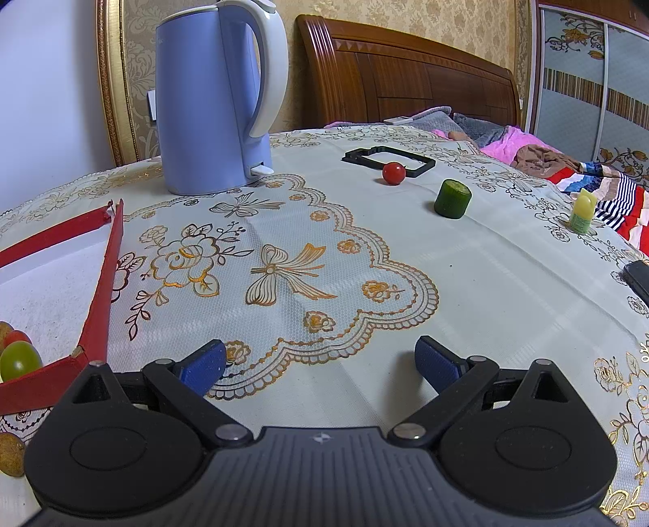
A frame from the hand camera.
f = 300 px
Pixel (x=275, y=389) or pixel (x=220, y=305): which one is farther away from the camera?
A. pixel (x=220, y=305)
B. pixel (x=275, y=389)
A
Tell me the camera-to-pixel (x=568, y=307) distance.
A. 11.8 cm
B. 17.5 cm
B
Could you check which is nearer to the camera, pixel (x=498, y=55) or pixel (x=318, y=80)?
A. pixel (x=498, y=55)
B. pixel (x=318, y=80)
B
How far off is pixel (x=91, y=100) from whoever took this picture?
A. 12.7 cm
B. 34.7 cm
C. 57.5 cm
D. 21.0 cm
C
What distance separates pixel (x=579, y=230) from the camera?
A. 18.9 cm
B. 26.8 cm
B
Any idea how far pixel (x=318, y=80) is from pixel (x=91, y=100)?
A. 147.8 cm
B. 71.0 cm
B
